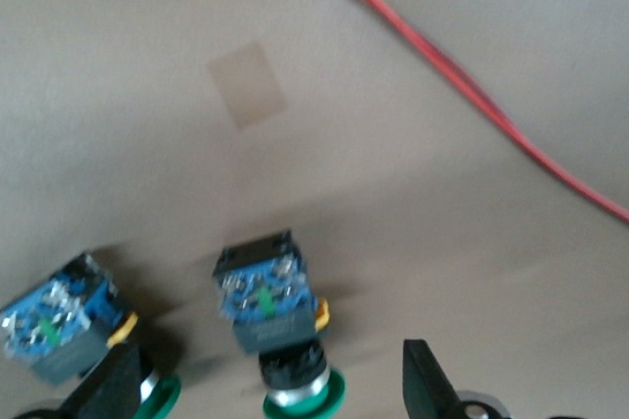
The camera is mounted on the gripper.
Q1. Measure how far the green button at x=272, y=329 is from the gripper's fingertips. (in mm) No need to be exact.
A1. approximately 19 millimetres

